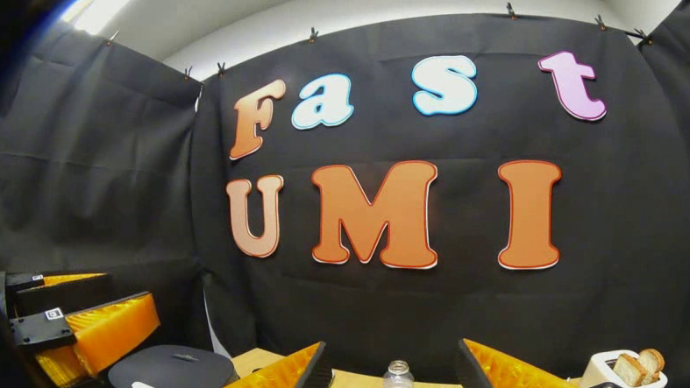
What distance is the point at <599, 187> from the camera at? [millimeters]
489
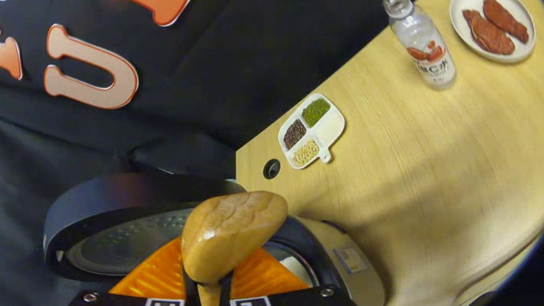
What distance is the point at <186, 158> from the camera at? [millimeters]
758
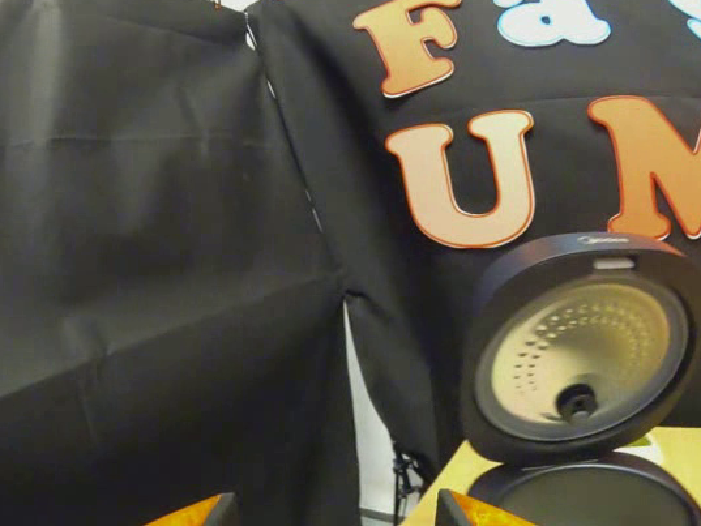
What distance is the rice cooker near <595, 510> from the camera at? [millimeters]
330
